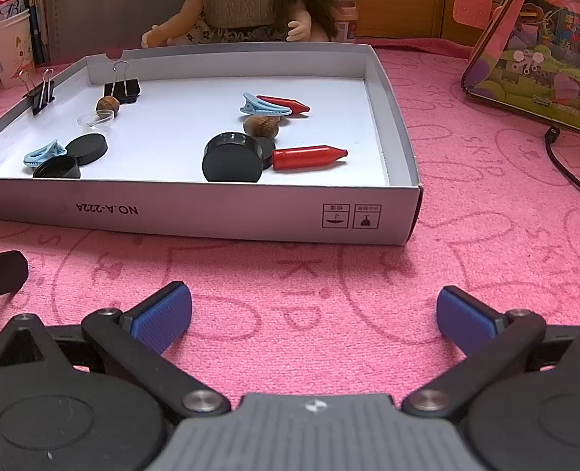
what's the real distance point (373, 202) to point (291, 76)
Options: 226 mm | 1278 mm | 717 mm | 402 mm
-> 226 mm
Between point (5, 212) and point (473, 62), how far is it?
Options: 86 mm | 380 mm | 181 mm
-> 380 mm
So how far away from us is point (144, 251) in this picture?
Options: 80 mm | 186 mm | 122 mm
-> 186 mm
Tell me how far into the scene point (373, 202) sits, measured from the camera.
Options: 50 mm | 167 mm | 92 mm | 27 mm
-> 167 mm
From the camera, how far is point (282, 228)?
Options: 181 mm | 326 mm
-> 181 mm
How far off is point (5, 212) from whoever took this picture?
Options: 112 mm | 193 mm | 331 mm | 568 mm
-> 193 mm
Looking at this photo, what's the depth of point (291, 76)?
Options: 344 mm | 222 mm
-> 344 mm
